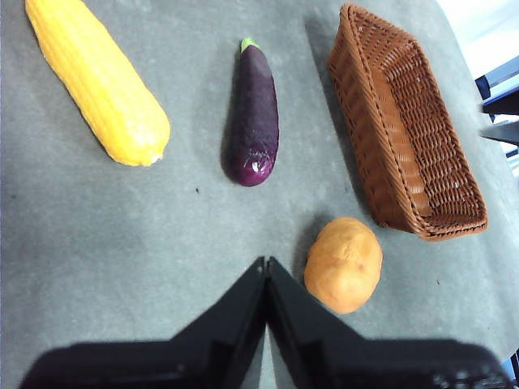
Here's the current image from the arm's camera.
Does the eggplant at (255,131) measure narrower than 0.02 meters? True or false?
False
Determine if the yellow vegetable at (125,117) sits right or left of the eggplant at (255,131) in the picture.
Left
